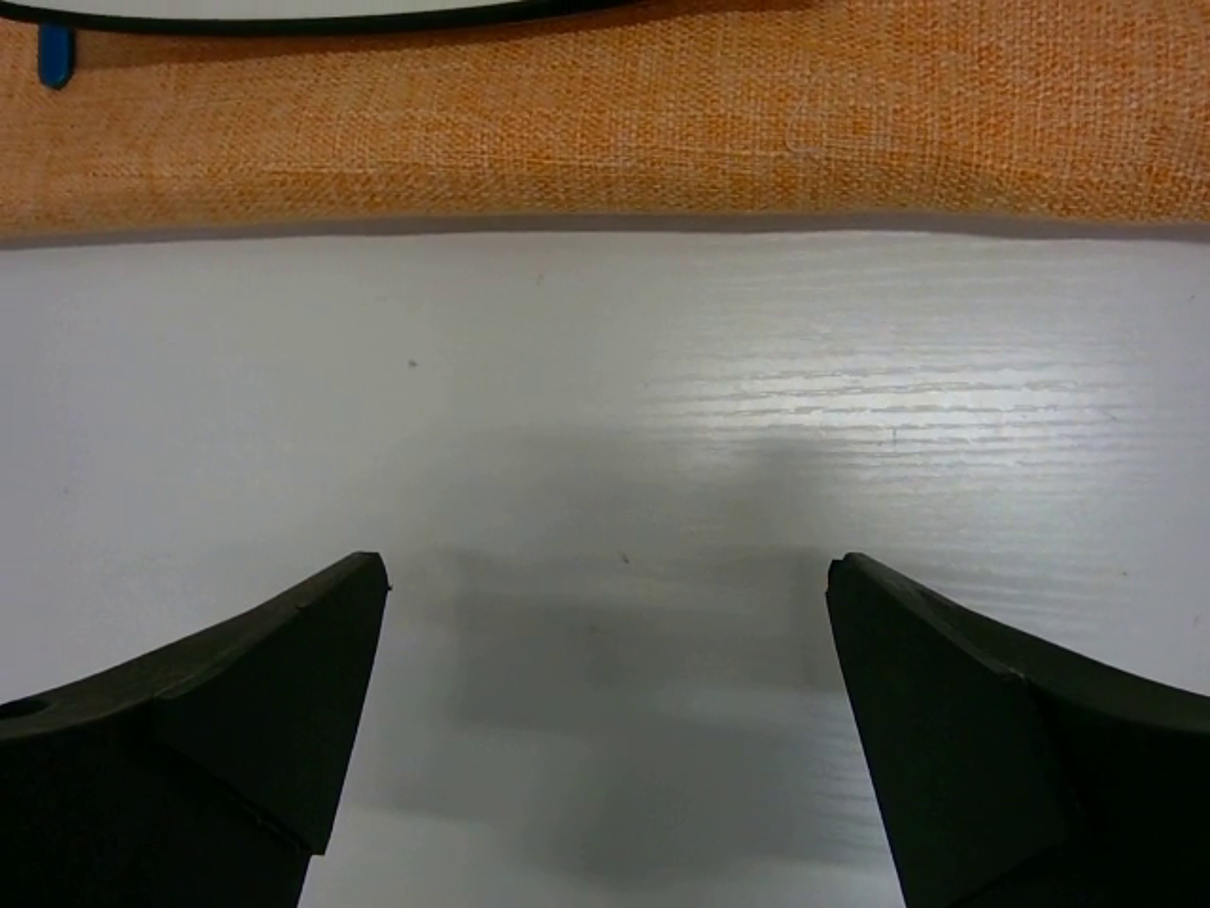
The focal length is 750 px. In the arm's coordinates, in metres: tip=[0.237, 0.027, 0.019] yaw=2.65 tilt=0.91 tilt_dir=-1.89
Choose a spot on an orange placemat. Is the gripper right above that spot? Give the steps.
Orange placemat: pixel (1052, 108)
Where the gripper would land: (641, 554)
Gap right in the image ≈ 0.090 m
Gap up in the image ≈ 0.094 m
Image right, in the arm's axes = (cos(yaw), sin(yaw)) = (cos(2.65), sin(2.65)) = (-0.882, 0.472)
Image up, in the arm's axes = (-sin(yaw), cos(yaw)) = (-0.472, -0.882)
Move = gap right · image right + gap up · image up = 0.090 · (-0.882, 0.472) + 0.094 · (-0.472, -0.882) = (-0.124, -0.040) m
Goal = tip + move = (0.237, 0.027) + (-0.124, -0.040) = (0.113, -0.013) m
Length of the move = √((-0.124)² + (-0.040)²) = 0.130 m
Lined up (within 0.02 m)? 0.130 ≥ 0.02, so no
